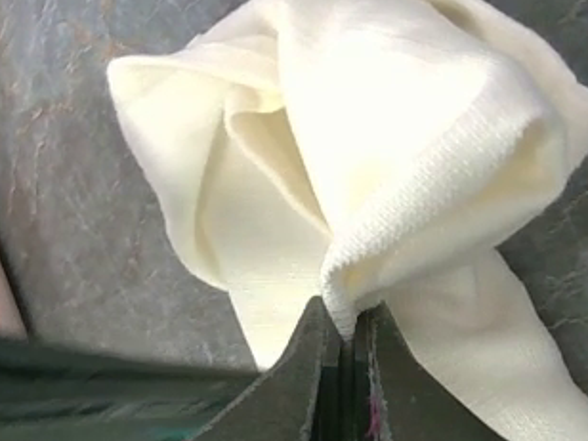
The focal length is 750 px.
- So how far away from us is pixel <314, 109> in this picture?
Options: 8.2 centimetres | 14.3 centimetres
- 14.3 centimetres
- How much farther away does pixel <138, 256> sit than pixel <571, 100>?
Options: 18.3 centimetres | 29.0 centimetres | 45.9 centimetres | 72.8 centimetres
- 18.3 centimetres
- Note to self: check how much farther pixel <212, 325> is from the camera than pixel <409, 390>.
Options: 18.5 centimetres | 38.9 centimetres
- 18.5 centimetres
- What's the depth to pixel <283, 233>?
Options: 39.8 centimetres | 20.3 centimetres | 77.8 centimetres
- 20.3 centimetres
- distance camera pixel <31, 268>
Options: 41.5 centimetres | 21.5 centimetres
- 41.5 centimetres
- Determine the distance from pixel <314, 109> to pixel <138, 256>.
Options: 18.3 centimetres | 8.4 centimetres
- 18.3 centimetres
